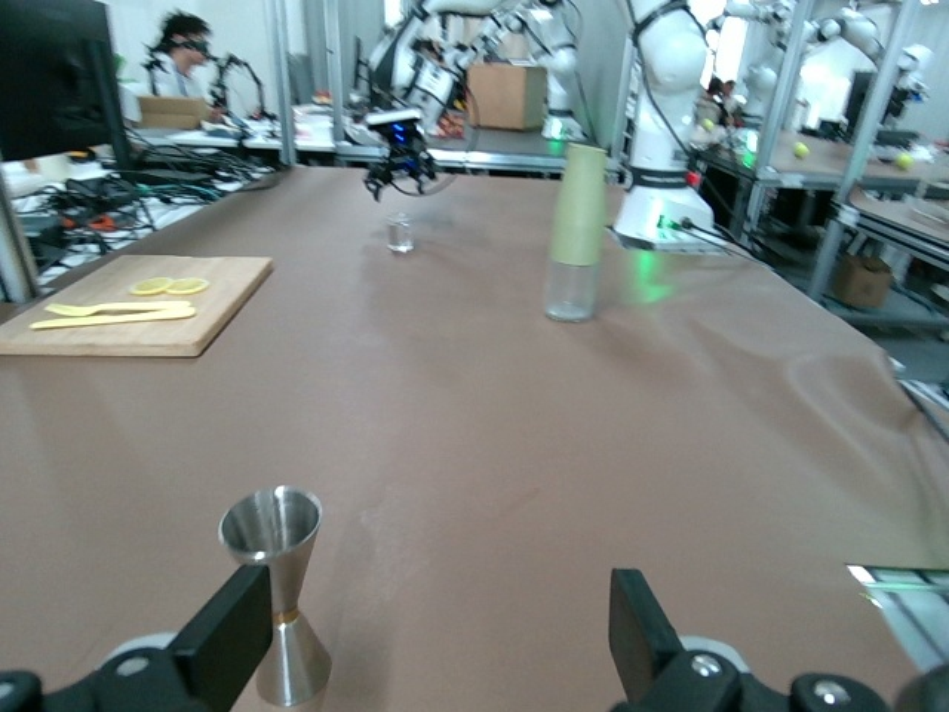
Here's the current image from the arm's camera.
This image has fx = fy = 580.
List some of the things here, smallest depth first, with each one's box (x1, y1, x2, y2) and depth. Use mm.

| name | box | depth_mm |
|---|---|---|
| silver metal jigger | [218, 487, 332, 706] | 297 |
| yellow lemon slice | [129, 277, 175, 295] | 802 |
| yellow lemon slice | [165, 277, 211, 295] | 805 |
| wooden cutting board | [0, 255, 273, 357] | 848 |
| black computer monitor | [0, 0, 130, 169] | 1239 |
| brown cardboard box | [138, 96, 209, 129] | 2688 |

